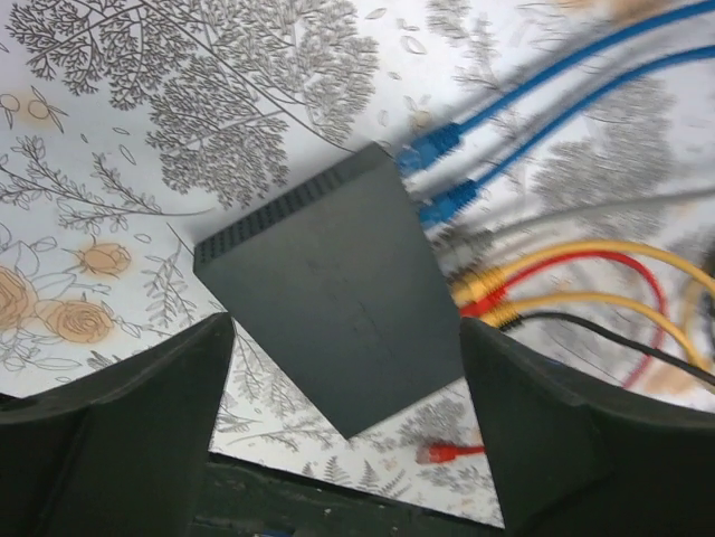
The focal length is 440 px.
Input: What's the as-the-crow-flies distance from the spot at pixel (493, 252) to the spot at pixel (336, 200)? [cm] Round it. Use a full sentence.
Output: The actual distance between the spot at pixel (493, 252) and the spot at pixel (336, 200) is close to 12 cm.
Input: How far away does the spot at pixel (431, 378) sit from the point where this was shot? [cm] Round it. Use a full sentence.
Output: By my estimate, the spot at pixel (431, 378) is 27 cm from the camera.
Input: What's the range from the camera to the spot at pixel (457, 189)? [cm] Round it. Use a full sentence.
Output: The estimated depth of the spot at pixel (457, 189) from the camera is 22 cm.
